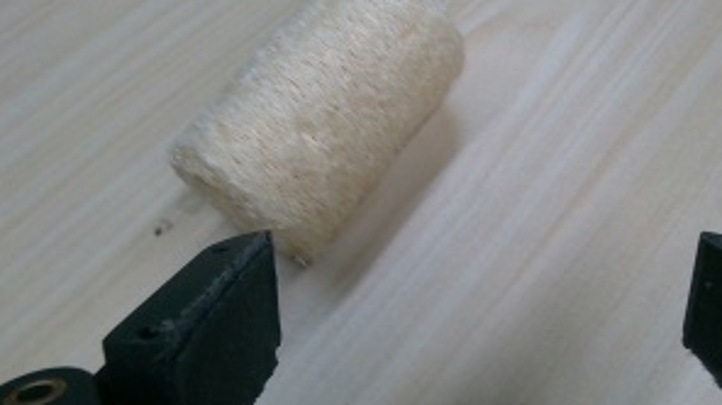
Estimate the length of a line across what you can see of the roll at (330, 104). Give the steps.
Actual span ≈ 4.5 cm
Edges: (266, 46), (392, 161)
Apparent span = √((392 − 266)² + (161 − 46)²) = 171 px
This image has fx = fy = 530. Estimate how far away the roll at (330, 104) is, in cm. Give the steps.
Depth = focal length × actual span / apparent span = 530 × 4.5 / 171 = 13.9 cm
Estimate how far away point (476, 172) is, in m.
0.175
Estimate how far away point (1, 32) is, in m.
0.214
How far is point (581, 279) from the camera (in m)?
0.158
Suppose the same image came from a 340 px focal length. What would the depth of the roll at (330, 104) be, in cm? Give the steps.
Depth = focal length × actual span / apparent span = 340 × 4.5 / 171 = 8.9 cm
